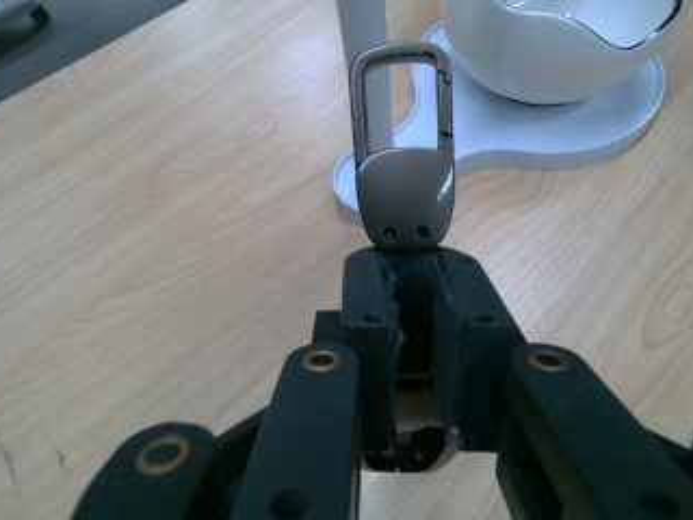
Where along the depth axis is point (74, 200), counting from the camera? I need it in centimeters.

About 32.2 cm.

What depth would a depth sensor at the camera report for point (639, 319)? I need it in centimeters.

About 23.2 cm.

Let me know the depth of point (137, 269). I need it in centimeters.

About 28.5 cm.

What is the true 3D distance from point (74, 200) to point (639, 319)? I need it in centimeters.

About 35.1 cm.

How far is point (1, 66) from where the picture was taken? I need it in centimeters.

About 150.9 cm.

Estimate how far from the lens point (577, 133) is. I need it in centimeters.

About 28.6 cm.

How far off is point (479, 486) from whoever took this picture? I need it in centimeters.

About 20.2 cm.

